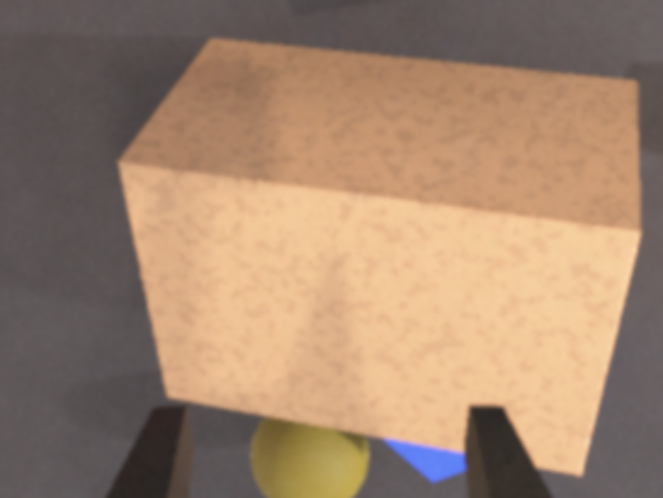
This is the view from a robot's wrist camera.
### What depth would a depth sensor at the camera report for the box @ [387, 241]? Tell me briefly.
That's 26.6 centimeters.

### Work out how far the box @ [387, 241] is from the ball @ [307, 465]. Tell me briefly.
Approximately 17.7 centimeters.

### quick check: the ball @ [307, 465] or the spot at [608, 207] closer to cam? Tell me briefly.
The spot at [608, 207], by the look of it.

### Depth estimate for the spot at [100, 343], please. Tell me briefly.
Maybe 47.1 centimeters.

